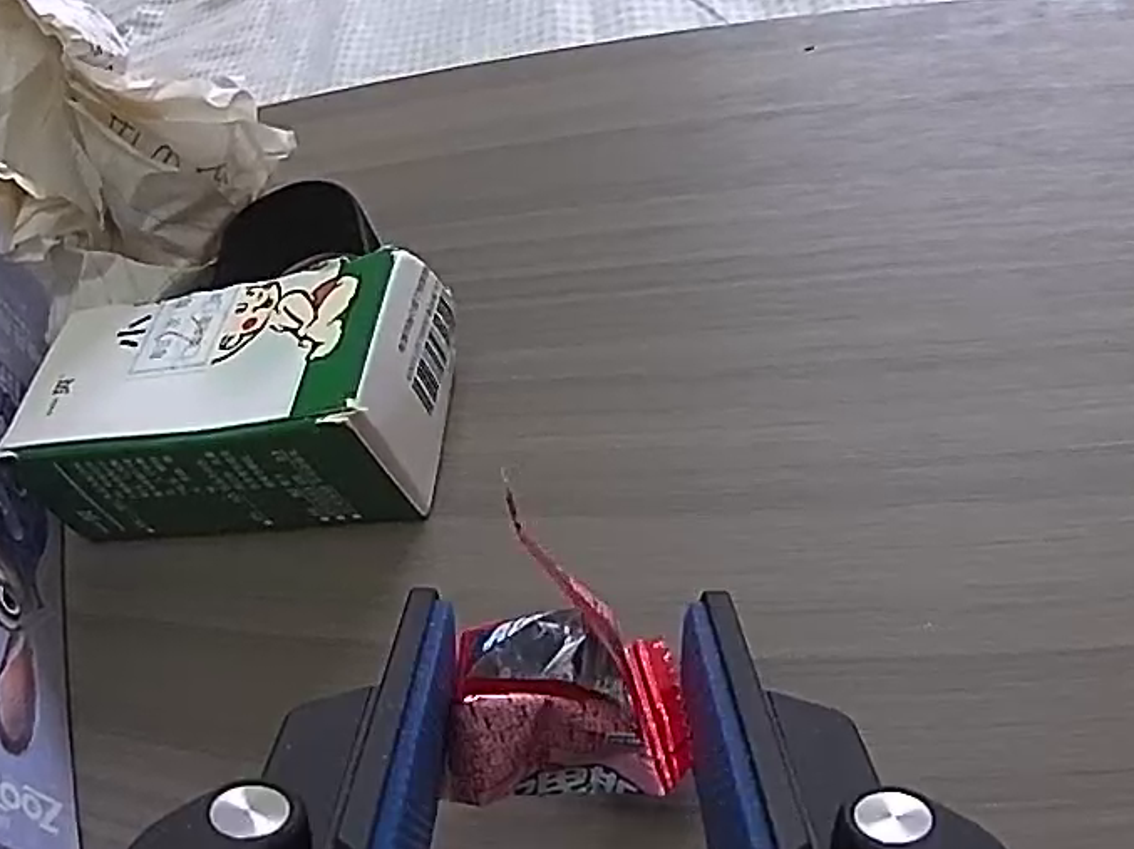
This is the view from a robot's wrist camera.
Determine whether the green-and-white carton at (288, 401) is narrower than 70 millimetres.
Yes

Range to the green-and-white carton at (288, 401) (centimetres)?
15.3

